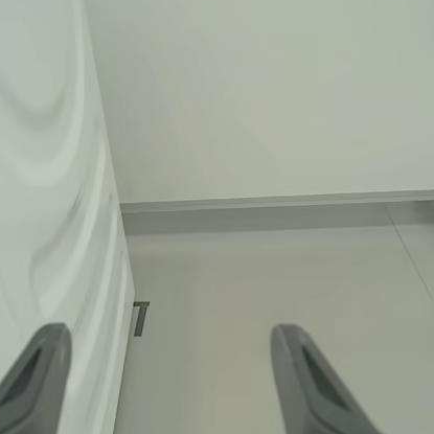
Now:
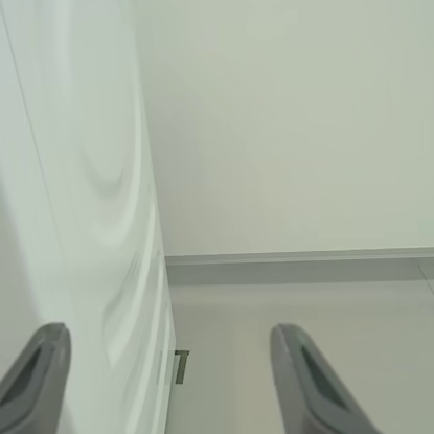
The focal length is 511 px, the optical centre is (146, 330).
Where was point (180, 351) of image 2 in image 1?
[139, 303]
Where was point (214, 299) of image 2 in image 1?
[177, 248]
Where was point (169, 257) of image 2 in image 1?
[127, 204]
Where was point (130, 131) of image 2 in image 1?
[68, 55]
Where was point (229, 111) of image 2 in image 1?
[187, 40]
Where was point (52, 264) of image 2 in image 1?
out of view
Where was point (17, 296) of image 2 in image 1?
out of view
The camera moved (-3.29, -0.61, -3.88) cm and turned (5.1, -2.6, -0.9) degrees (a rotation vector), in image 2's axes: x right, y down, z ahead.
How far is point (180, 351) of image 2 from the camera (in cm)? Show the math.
In image 1: (139, 303)
Lens distortion: small
Without the rotation = (139, 303) rotated by (-5.1, 2.6, 0.9) degrees = (162, 349)
Disparity in x = 162 − 180 = -18 px
Pixels from centre = 162 − 146 = 16 px
Depth = (focal length × move right − pixels from centre × move ahead) / disparity = (511 × (-3.29) − 16 × (-3.88)) / (-18) = (-1681.19 − (-62.08)) / (-18) = -1619.11 / (-18) = 90.0 cm
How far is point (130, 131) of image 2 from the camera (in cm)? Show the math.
In image 1: (68, 55)
Lens distortion: small
Without the rotation = (68, 55) rotated by (-5.1, 2.6, 0.9) degrees = (98, 111)
Disparity in x = 98 − 130 = -32 px
Pixels from centre = 98 − 146 = -48 px
Depth = (focal length × move right − pixels from centre × move ahead) / disparity = (511 × (-3.29) − (-48) × (-3.88)) / (-32) = (-1681.19 − 186.24) / (-32) = -1867.43 / (-32) = 58.4 cm
